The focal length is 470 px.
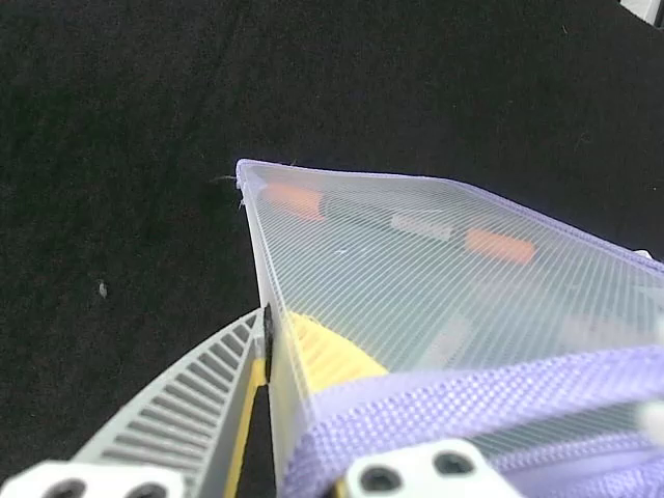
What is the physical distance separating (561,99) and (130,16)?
0.288 m

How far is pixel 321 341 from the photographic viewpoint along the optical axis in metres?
0.116

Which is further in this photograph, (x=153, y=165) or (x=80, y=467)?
(x=153, y=165)

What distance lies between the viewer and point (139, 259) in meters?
0.269

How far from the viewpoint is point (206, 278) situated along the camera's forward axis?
280 mm

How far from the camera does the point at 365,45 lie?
11.41 inches

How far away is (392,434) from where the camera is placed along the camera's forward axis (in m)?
0.083

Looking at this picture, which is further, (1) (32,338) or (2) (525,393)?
(1) (32,338)

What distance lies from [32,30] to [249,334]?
0.768 ft

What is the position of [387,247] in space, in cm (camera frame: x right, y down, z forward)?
(2.8, -0.1, 23.7)

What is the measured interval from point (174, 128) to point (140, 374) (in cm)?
14.4

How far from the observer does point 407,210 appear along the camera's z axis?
0.271m

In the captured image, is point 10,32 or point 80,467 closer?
point 80,467

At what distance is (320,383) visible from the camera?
9.9 cm

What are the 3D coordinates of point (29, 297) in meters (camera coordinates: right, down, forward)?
(-0.166, 0.027, 0.258)

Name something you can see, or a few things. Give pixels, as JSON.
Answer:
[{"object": "pouch", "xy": [437, 279]}]

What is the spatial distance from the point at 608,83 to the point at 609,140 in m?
0.043

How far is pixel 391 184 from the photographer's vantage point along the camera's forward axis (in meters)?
0.304
